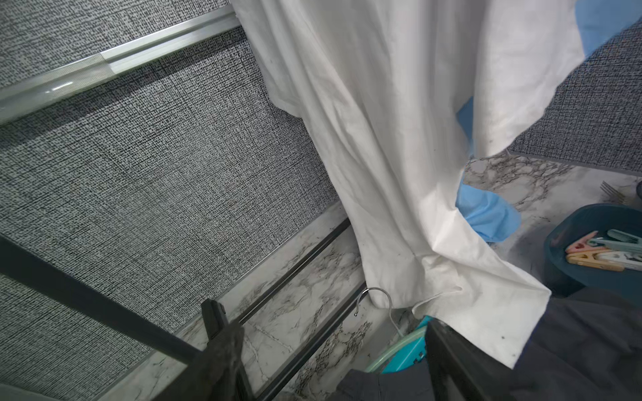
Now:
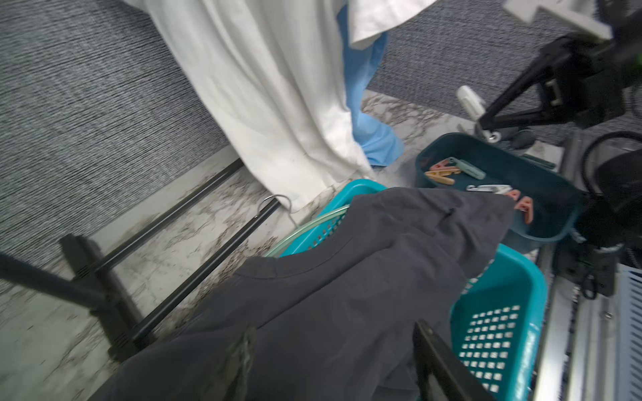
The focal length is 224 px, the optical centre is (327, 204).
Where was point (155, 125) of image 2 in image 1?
[268, 205]
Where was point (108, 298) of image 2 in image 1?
hidden
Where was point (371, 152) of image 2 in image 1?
[477, 225]
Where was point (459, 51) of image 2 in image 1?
[588, 91]
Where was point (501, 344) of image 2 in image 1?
out of view
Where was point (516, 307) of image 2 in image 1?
out of view
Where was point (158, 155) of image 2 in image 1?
[268, 228]
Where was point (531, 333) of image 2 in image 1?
out of view
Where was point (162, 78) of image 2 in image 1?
[274, 168]
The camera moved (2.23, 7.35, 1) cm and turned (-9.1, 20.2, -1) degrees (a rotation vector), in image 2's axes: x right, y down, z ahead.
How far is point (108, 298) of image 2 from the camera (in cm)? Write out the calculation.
Same point in image 1: hidden, so can't triangulate
Estimated depth ≈ 32.7 cm
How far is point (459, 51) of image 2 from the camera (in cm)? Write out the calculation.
Same point in image 1: (588, 91)
Lens distortion: small, but non-square pixels can throw off triangulation
Estimated depth ≈ 59.1 cm
